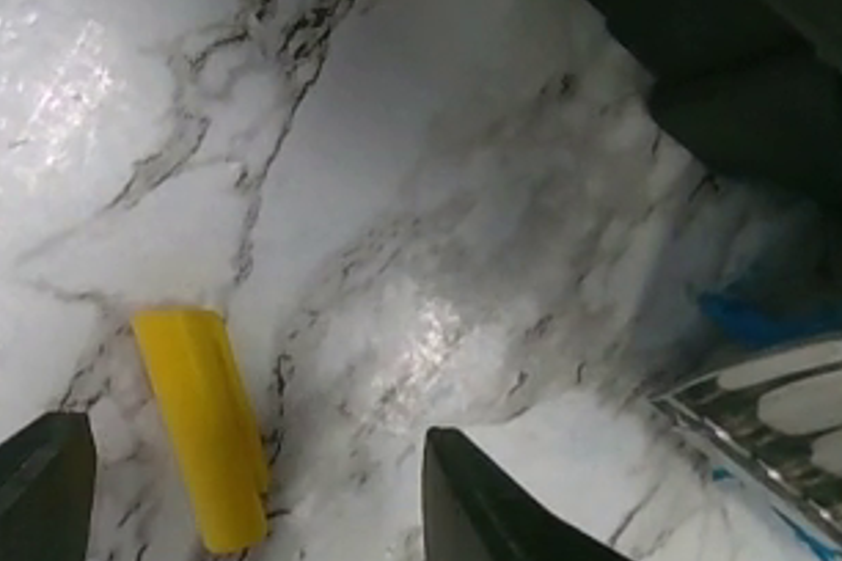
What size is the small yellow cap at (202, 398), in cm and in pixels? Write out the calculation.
True size ≈ 4.2 cm
Opposite edges: (173, 308), (251, 546)
Size in pixels = √((251 - 173)² + (546 - 308)²) = 250 px
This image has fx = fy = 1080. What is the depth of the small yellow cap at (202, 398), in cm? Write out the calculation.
Depth = focal length × true size / size in pixels = 1080 × 4.2 / 250 = 18.1 cm
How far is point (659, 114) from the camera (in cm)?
19.5
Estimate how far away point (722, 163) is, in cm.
19.5
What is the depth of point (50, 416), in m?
0.143
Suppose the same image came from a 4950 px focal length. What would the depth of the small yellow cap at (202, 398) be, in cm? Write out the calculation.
Depth = focal length × true size / size in pixels = 4950 × 4.2 / 250 = 83.2 cm
